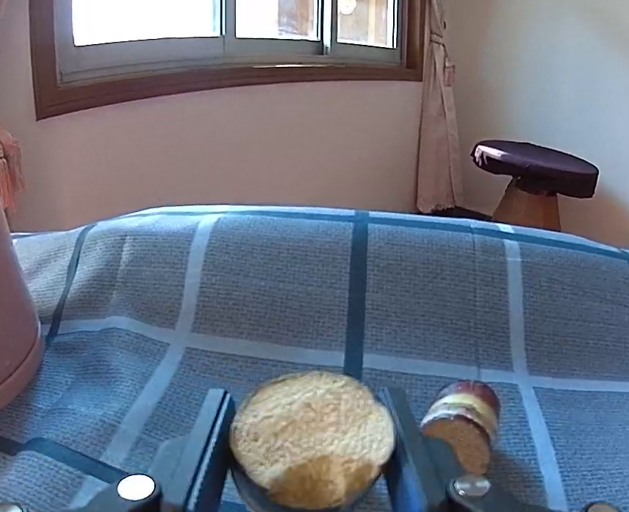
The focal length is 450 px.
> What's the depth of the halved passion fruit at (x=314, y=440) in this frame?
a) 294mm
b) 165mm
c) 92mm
c
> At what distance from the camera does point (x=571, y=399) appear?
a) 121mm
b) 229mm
b
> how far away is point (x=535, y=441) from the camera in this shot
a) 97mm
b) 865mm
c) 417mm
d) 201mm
d
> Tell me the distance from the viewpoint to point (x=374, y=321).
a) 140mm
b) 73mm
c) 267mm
c
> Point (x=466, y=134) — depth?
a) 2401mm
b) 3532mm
a
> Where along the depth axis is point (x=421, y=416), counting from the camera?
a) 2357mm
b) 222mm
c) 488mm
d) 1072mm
b
